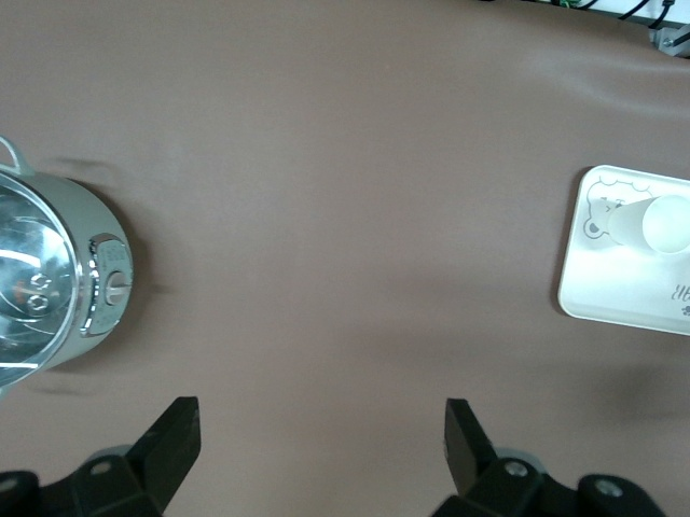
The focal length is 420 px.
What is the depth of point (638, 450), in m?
0.629
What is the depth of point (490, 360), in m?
0.607
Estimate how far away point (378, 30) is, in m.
0.567
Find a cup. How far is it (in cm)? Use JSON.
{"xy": [654, 223], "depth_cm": 51.8}
